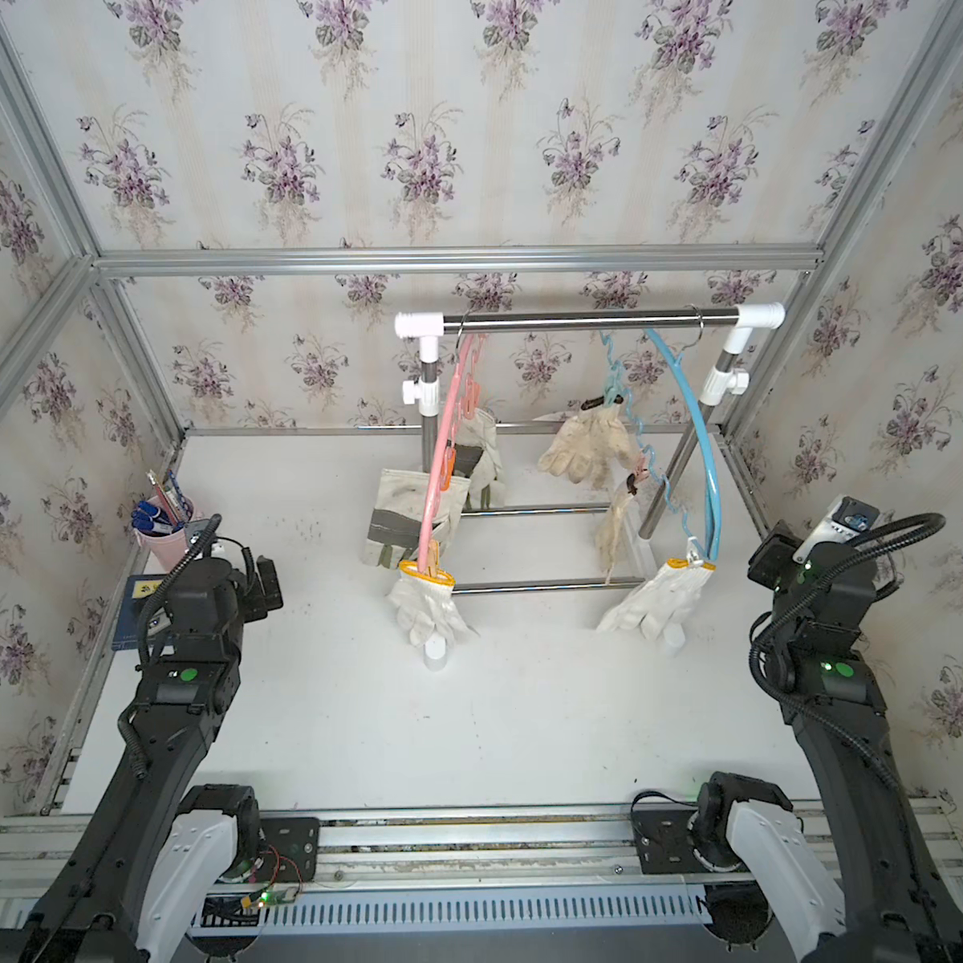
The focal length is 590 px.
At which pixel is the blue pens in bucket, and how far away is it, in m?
(168, 511), 0.980 m
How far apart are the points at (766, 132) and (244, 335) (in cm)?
91.1
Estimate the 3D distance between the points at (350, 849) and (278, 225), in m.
0.924
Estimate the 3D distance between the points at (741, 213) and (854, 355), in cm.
29.1
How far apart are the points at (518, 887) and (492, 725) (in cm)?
19.7
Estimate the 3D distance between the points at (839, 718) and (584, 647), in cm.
42.8
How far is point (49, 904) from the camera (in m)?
0.406
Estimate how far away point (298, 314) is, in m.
1.074
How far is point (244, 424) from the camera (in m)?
1.255
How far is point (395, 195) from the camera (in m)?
0.923
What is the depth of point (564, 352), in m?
1.168
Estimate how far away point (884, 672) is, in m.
0.889
